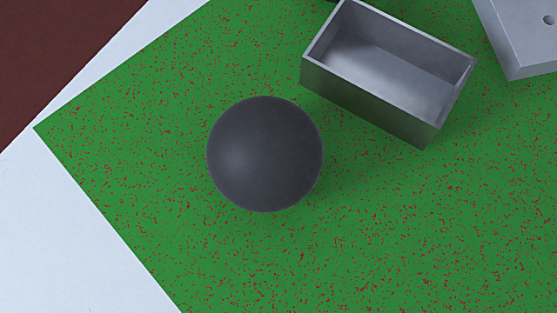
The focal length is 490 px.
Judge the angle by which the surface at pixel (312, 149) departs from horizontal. 53°
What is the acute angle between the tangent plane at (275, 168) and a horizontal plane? 36°
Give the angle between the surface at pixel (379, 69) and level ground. 0°
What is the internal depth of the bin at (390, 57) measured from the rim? 3.3 centimeters
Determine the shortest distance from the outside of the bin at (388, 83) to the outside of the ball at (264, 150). 3.2 centimeters
